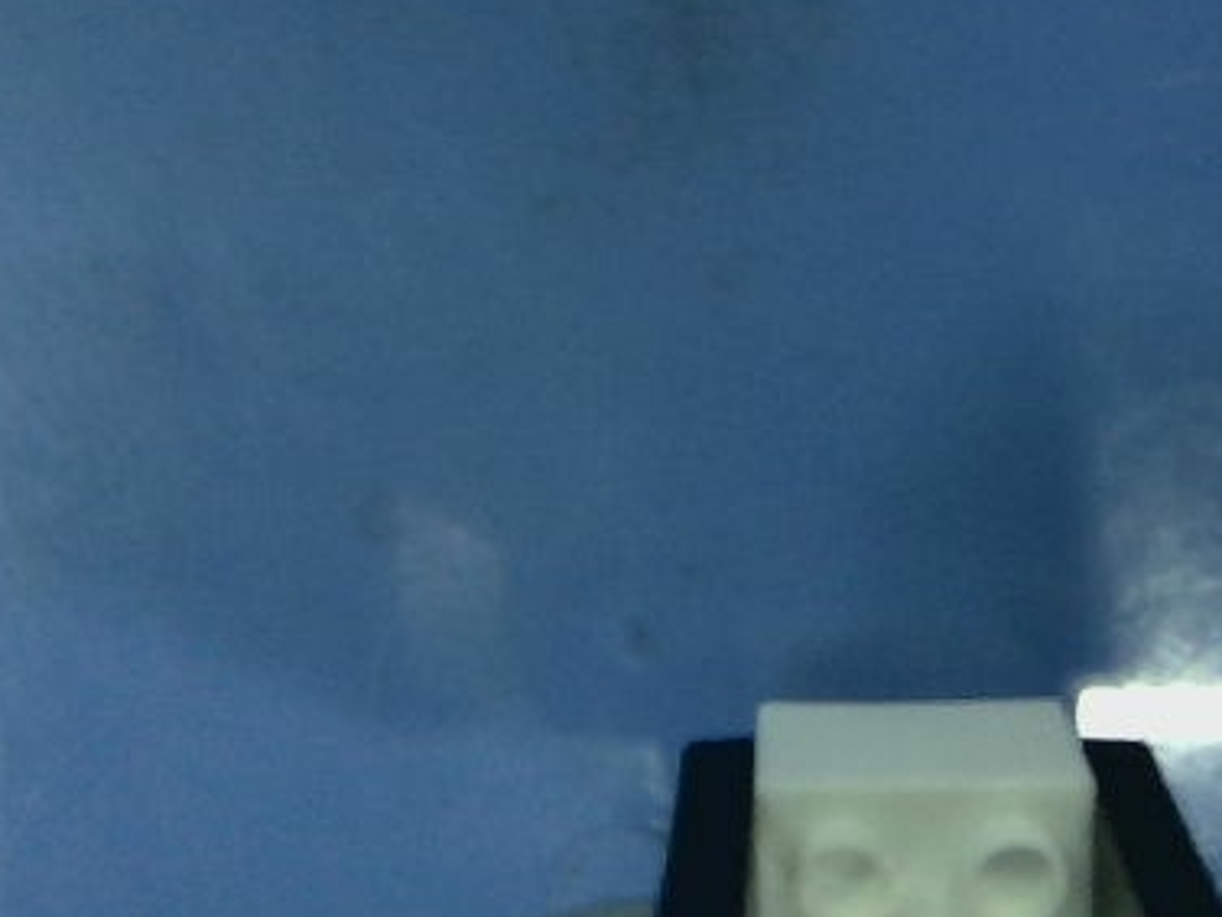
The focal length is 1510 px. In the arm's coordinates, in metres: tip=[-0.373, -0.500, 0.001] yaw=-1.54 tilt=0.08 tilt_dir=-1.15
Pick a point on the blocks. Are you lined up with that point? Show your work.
Blocks: pixel (921, 863)
Going straight down, the gripper lands at: (931, 820)
Offset right in the picture ≈ -0.003 m
Offset up in the picture ≈ 0.002 m
Picture right, in the arm's axes = (cos(yaw), sin(yaw)) = (cos(-1.54), sin(-1.54)) = (0.031, -1.000)
Picture up, in the arm's axes = (-sin(yaw), cos(yaw)) = (1.000, 0.031)
Move = offset right · picture right + offset up · picture up = -0.003 · (0.031, -1.000) + 0.002 · (1.000, 0.031) = (0.002, 0.003) m
Goal = tip + move = (-0.373, -0.500) + (0.002, 0.003) = (-0.371, -0.497) m
Length of the move = √(0.002² + 0.003²) = 0.004 m
Lined up (within 0.02 m)? 0.004 < 0.02, so yes
